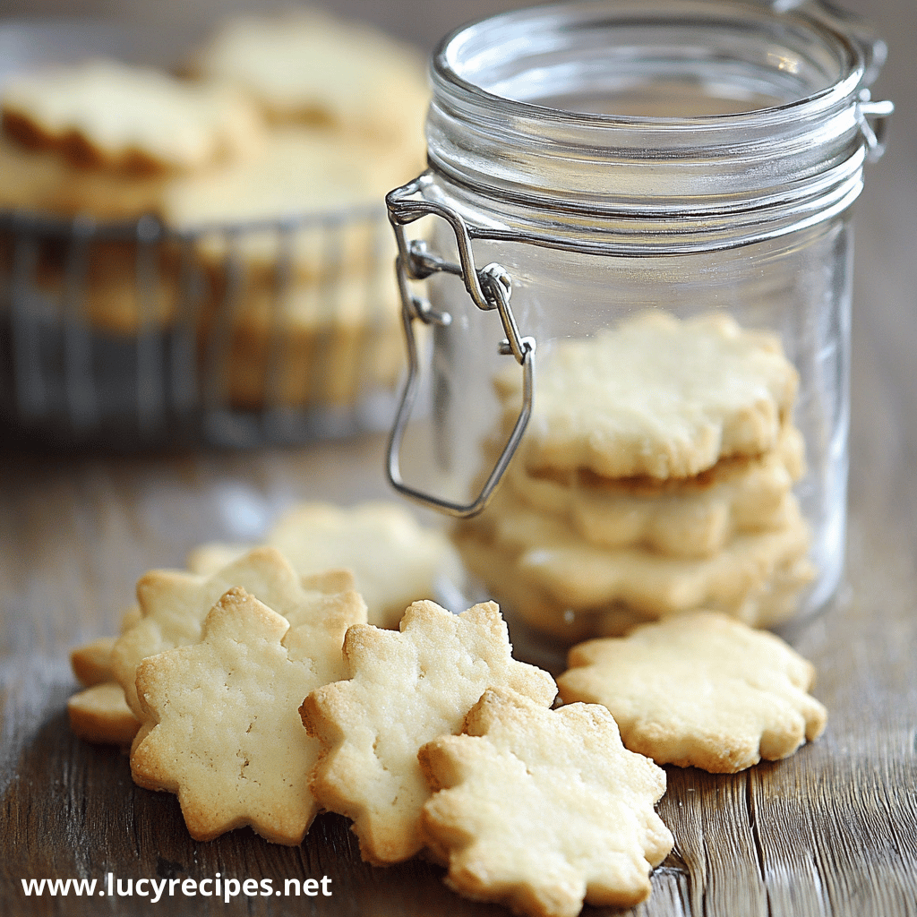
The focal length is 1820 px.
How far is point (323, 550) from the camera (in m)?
0.392
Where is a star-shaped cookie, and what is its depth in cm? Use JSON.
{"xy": [655, 396], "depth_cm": 35.2}
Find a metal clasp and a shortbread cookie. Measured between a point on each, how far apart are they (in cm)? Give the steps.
Metal clasp: pixel (421, 310), depth ≈ 36.5 cm
Shortbread cookie: pixel (617, 612), depth ≈ 36.3 cm
Gap across the image ≈ 7.2 cm
Depth gap = 36.5 − 36.3 = 0.2 cm
Distance = √(gap across the image² + depth gap²) = √(7.2² + 0.2²) = 7.2 cm
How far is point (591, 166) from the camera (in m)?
0.328
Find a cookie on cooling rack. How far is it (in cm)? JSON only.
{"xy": [321, 73], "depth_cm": 53.4}
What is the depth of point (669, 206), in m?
0.330
